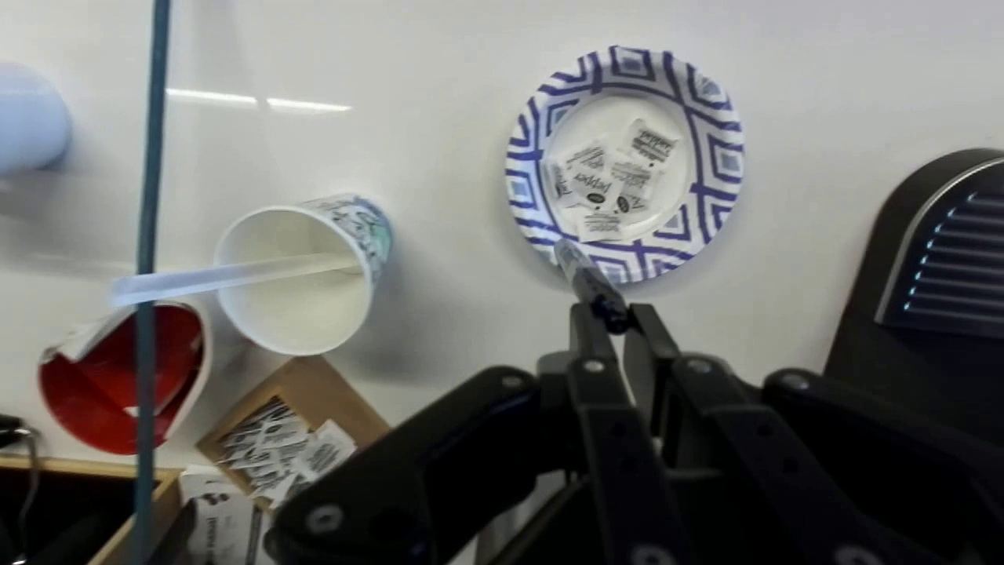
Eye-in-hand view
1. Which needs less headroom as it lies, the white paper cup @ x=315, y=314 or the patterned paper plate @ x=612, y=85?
patterned paper plate
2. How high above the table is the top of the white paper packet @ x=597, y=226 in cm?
1.6
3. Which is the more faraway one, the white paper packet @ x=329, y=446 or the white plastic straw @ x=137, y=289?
white paper packet
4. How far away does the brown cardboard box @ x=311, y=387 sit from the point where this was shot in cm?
42.3
